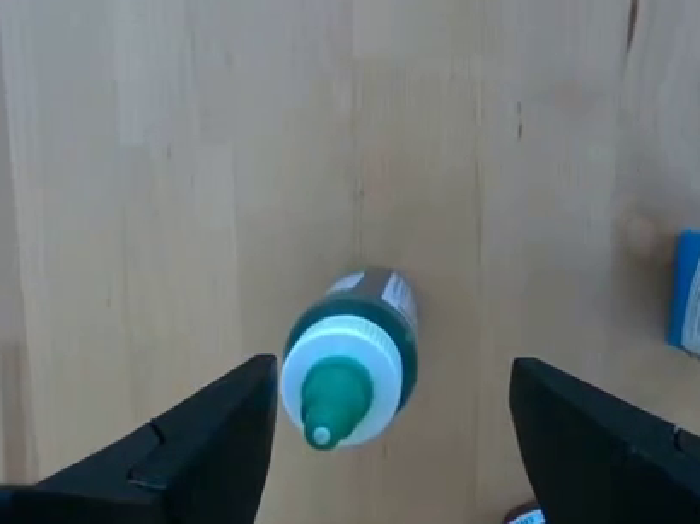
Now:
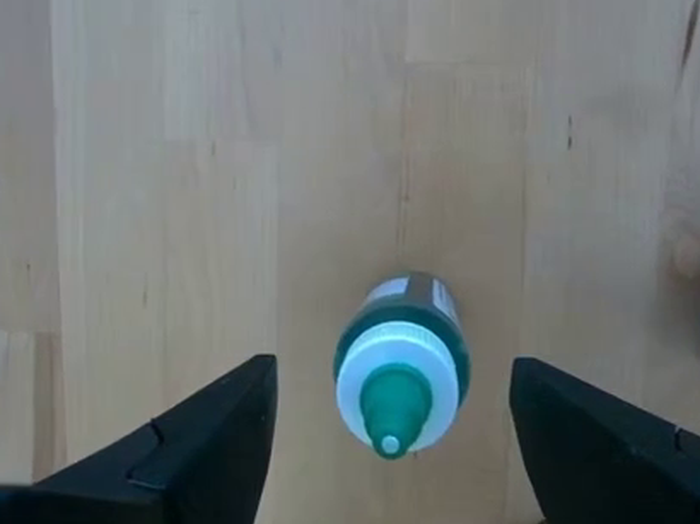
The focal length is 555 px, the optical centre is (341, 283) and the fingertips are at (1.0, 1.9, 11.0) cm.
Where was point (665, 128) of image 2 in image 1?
[612, 114]
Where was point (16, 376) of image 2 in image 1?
out of view
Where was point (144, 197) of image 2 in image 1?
[102, 203]
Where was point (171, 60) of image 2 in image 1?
[122, 64]
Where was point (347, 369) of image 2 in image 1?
[290, 362]
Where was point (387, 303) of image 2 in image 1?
[335, 298]
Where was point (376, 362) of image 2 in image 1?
[317, 355]
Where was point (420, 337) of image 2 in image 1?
[361, 329]
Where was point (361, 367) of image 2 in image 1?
[303, 360]
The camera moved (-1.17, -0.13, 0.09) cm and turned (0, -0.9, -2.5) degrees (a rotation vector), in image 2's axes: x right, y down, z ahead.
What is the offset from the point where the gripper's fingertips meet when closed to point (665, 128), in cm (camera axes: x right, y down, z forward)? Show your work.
In image 1: (612, 114)
Lens distortion: small
With the camera's turn undone = (612, 114) rotated by (0, 0.9, 2.5) degrees = (630, 125)
Disparity in x = 630 - 665 = -35 px
Pixels from centre = 630 - 341 = 289 px
Depth = (focal length * move right - pixels from centre * move ahead) / disparity = (555 * (-1.17) - 289 * 0.09) / (-35) = (-649.35 - 26.01) / (-35) = -675.36 / (-35) = 19.3 cm
Right of the camera = (x - centre x) * depth / focal length = (665 - 341) * 19.3 / 555 = 11.3 cm
Down from the camera = (y - centre y) * depth / focal length = (128 - 283) * 19.3 / 555 = -5.4 cm
From the fingertips = (right, down, depth) - fingertips = (11.3, -5.4, 19.3) - (1.0, 1.9, 11.0) = (10.3, -7.3, 8.3) cm
Between the fingers? no
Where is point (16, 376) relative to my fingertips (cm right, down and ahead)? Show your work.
In image 1: out of view, so can't triangulate
Depth ≈ 24.0 cm
Right of the camera ≈ -14.2 cm
Down from the camera ≈ 4.1 cm
From the fingertips = (right, down, depth) - fingertips = (-14.2, 4.1, 24.0) - (1.0, 1.9, 11.0) = (-15.2, 2.2, 13.0) cm
Between the fingers? no
